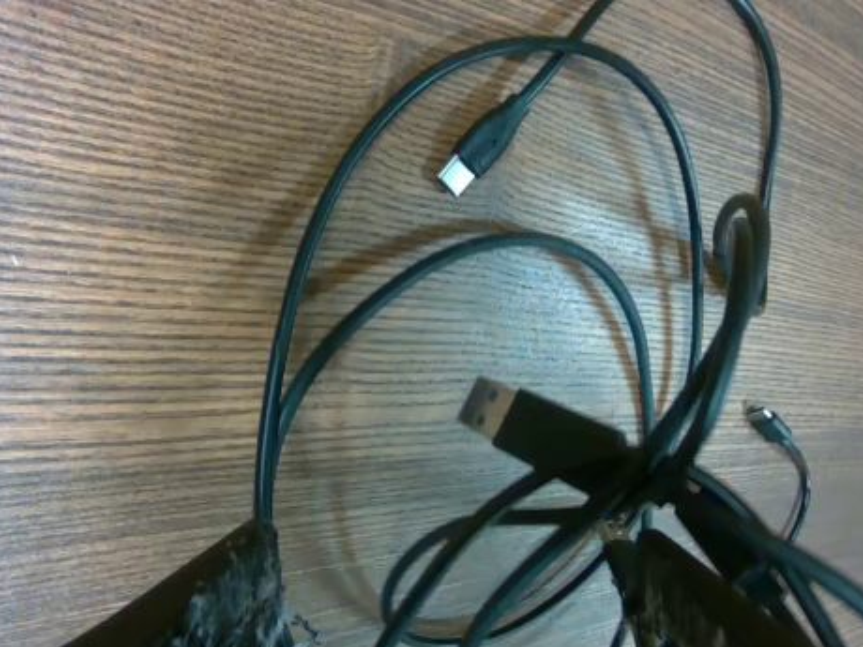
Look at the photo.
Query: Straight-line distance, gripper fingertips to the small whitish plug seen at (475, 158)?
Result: 9 centimetres
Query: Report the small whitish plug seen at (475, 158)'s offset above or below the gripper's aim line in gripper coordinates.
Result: 5 centimetres up
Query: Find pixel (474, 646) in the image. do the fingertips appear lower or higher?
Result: higher
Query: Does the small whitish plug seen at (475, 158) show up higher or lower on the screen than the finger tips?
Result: higher
